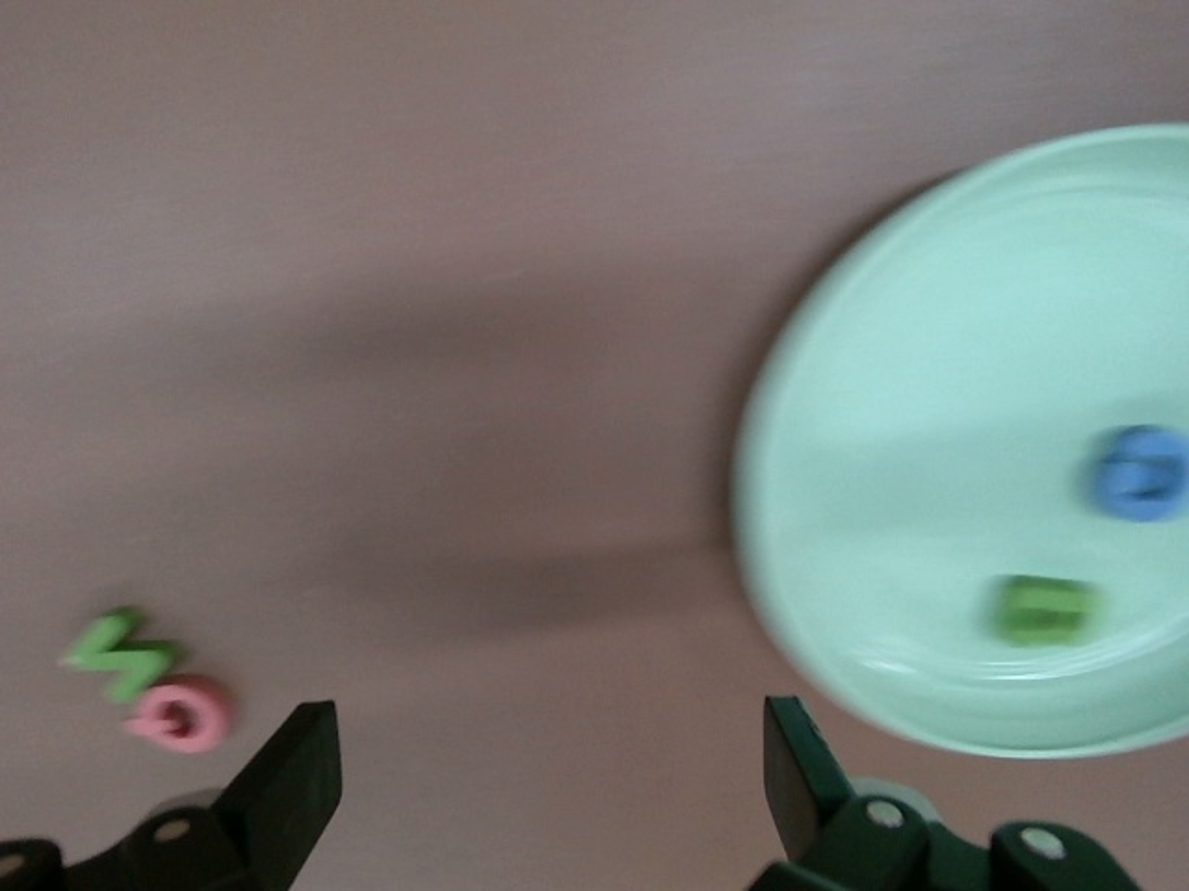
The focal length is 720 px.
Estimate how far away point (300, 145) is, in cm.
22.1
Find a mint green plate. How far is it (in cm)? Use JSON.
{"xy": [942, 390], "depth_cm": 22.9}
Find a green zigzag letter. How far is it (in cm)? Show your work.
Position in the image: (101, 650)
Edge pixels: (90, 625), (151, 683)
Size in the image = √((151 - 90)² + (683 - 625)²) = 84 px
Physical size ≈ 3.2 cm
Depth = focal length × physical size / size in the image = 720 × 3.2 / 84 = 27.4 cm
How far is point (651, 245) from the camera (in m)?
0.223
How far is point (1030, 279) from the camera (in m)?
0.216
